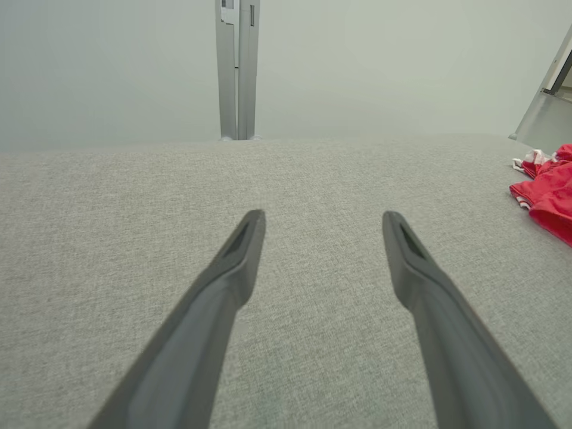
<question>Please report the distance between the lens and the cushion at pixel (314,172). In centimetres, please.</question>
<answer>30.3 centimeters or so.</answer>
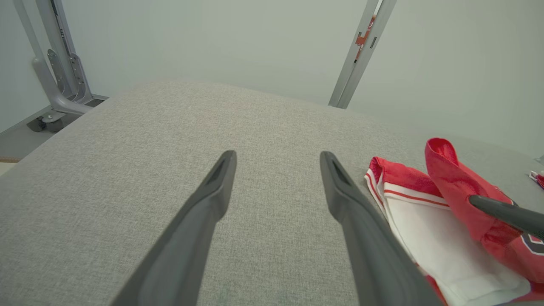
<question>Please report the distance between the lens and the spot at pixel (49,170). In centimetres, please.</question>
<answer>22.1 centimeters or so.</answer>
